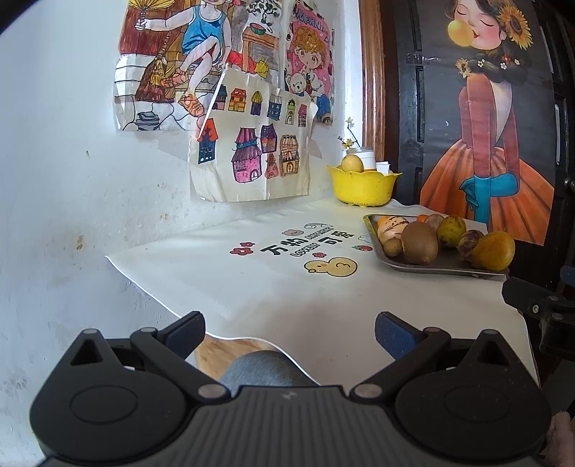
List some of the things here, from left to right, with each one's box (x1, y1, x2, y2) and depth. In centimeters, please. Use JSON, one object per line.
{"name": "colorful drawing poster", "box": [114, 0, 281, 136], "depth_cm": 31.5}
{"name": "paper with house drawings", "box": [190, 69, 317, 202], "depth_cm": 50.9}
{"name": "colorful drawing poster", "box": [284, 0, 334, 125], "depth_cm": 60.5}
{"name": "yellow plastic basket", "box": [327, 166, 402, 207], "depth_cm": 67.0}
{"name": "yellow round fruit", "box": [341, 154, 364, 172], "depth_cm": 64.5}
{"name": "white jar", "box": [347, 147, 376, 171], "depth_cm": 67.7}
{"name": "metal tray", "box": [363, 214, 509, 278], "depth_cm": 34.6}
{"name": "brown round fruit", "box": [383, 237, 402, 258], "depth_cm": 35.7}
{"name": "brown round fruit", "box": [401, 222, 438, 265], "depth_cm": 31.3}
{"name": "brown round fruit", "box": [425, 214, 444, 232], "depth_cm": 44.9}
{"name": "green yellow fruit", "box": [437, 216, 466, 248], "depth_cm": 38.0}
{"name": "green yellow fruit", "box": [457, 230, 484, 261], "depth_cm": 32.0}
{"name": "yellow round fruit", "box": [471, 231, 515, 271], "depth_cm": 27.1}

